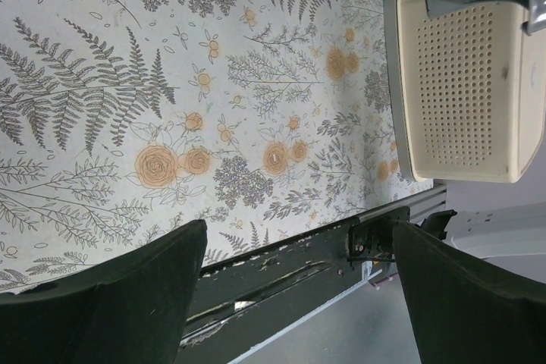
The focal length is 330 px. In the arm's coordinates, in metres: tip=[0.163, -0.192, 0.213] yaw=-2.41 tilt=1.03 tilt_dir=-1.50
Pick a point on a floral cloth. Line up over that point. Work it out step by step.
Floral cloth: at (179, 111)
Where the gripper would land: (136, 185)
Offset right in the picture ≈ 0.042 m
Offset up in the picture ≈ 0.067 m
Picture right, in the arm's axes = (cos(yaw), sin(yaw)) = (cos(-2.41), sin(-2.41)) = (-0.744, -0.668)
Picture up, in the arm's axes = (-sin(yaw), cos(yaw)) = (0.668, -0.744)
Move = offset right × picture right + offset up × picture up = 0.042 × (-0.744, -0.668) + 0.067 × (0.668, -0.744) = (0.014, -0.078) m
New position = tip + move = (0.163, -0.192) + (0.014, -0.078) = (0.177, -0.270) m
Distance to move = √(0.014² + (-0.078)²) = 0.079 m
Already lined up (within 0.02 m)? 0.079 ≥ 0.02, so no
